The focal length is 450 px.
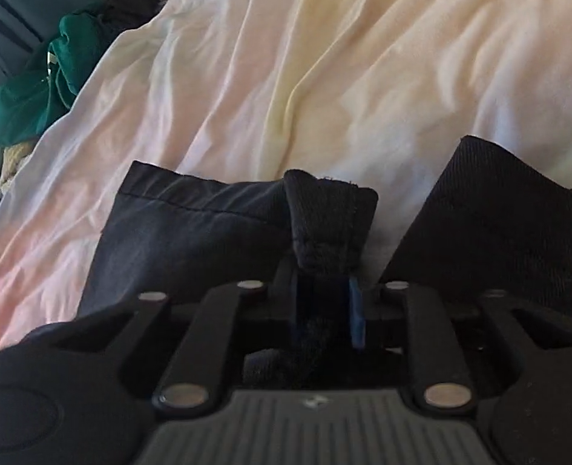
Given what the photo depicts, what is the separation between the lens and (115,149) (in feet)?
1.285

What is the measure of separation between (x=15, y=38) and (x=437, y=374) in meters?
1.623

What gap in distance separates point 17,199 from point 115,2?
824 millimetres

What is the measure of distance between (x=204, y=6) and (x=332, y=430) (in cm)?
45.4

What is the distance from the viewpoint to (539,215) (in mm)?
126

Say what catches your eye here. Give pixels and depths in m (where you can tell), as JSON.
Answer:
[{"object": "bed sheet", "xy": [431, 26], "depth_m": 0.213}, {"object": "black trousers", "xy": [332, 219]}]

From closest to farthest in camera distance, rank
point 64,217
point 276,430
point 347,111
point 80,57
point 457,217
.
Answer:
point 276,430 → point 457,217 → point 347,111 → point 64,217 → point 80,57

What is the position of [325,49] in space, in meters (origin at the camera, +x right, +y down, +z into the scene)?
(0.024, -0.113, 0.265)

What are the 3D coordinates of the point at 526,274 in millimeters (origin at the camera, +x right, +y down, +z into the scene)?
(72, 15, 123)

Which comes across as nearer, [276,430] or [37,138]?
[276,430]

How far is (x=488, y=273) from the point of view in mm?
130

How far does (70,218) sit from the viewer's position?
38.6 centimetres

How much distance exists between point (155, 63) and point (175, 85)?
0.267 feet

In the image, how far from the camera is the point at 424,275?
143mm

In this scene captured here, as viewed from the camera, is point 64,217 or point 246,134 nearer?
point 246,134

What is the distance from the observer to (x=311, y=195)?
0.459 feet

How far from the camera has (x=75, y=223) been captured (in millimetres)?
369

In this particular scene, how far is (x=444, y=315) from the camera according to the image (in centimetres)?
8.2
